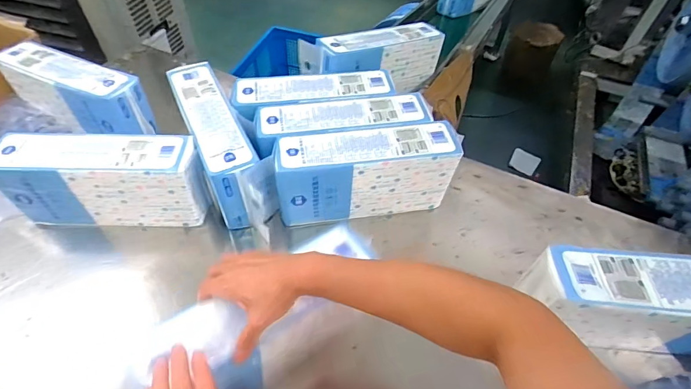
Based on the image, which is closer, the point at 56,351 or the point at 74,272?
the point at 56,351

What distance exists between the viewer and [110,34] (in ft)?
3.573

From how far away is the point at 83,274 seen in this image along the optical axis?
27.38 inches

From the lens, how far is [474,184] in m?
0.812

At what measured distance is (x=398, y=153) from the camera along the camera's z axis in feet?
2.119

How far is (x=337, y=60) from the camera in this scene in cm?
78.6

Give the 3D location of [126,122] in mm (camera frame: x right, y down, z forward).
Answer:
(-436, -144, 757)

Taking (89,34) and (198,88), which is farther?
(89,34)

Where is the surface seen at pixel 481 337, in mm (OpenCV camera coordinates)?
(122, 128, 350)

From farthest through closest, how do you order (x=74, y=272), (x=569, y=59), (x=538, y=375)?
(x=569, y=59) → (x=74, y=272) → (x=538, y=375)

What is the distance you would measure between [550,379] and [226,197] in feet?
1.716

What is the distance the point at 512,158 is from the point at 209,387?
185.2cm

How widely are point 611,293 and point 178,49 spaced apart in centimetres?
143.0

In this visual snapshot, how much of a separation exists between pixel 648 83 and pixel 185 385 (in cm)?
196.3

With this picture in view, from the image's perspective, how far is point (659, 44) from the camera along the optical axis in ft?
5.346

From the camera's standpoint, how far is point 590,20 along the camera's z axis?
6.517 ft

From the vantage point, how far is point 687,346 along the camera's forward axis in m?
0.776

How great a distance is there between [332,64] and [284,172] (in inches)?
11.48

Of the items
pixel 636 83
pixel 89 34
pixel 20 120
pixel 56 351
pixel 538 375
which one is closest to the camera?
pixel 538 375

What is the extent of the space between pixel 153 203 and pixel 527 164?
1.712 metres

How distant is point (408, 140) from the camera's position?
66.4 cm

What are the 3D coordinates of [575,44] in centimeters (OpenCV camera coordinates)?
(120.6, -78.7, 205.7)

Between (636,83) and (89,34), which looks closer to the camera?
(89,34)
